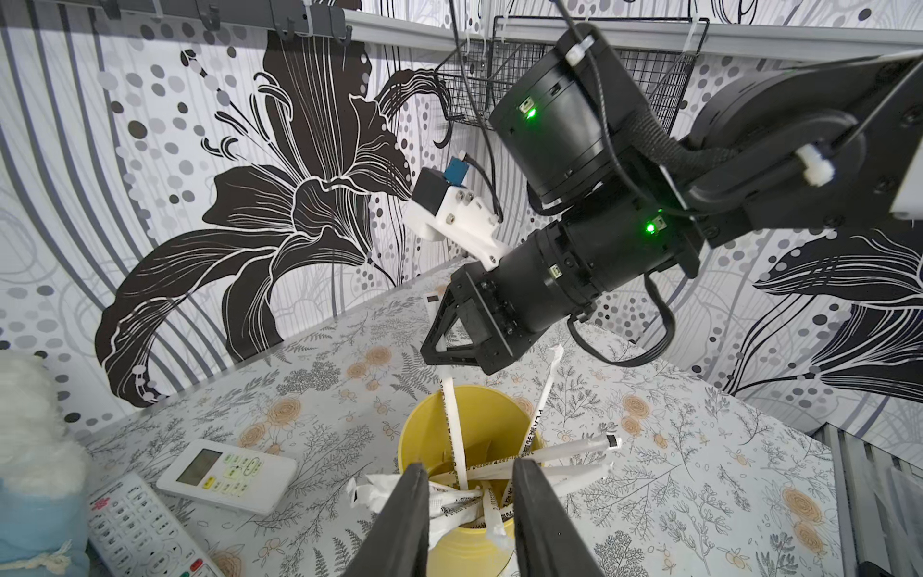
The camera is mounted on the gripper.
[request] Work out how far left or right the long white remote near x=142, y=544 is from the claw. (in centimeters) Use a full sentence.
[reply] The lateral offset of the long white remote near x=142, y=544 from the gripper fingertips is 29.5 centimeters left.
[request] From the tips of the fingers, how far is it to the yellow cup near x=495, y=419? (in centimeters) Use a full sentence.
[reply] The yellow cup near x=495, y=419 lies roughly 22.3 centimeters from the fingertips.
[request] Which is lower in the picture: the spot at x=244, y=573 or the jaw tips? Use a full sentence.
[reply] The spot at x=244, y=573 is lower in the picture.
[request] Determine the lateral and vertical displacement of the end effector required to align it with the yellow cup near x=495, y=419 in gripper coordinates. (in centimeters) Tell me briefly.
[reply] Move the gripper 2.6 centimeters right and 15.2 centimeters down.
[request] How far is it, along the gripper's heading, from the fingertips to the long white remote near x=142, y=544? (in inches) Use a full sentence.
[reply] Counting only the direction the gripper points, the long white remote near x=142, y=544 is ahead of the jaw tips by 4.1 inches.
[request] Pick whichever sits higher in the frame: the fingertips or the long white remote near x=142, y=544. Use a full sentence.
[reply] The fingertips are higher in the frame.
